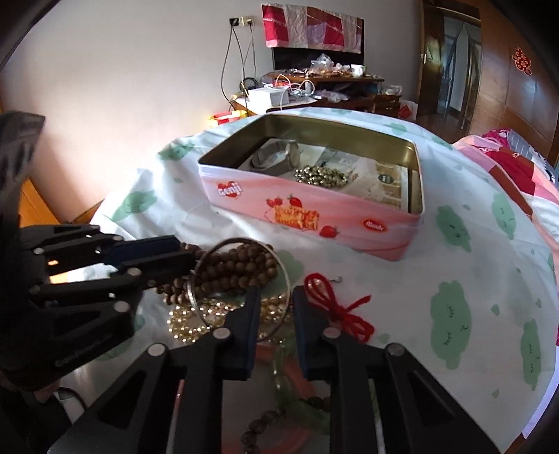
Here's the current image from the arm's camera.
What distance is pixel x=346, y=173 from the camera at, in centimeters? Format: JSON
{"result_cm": 22.4}
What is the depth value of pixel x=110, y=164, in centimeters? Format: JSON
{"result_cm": 112.1}
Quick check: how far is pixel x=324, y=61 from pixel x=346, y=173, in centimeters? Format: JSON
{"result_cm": 143.3}
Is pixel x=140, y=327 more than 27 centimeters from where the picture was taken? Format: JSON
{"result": false}
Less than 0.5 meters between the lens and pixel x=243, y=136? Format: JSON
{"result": true}
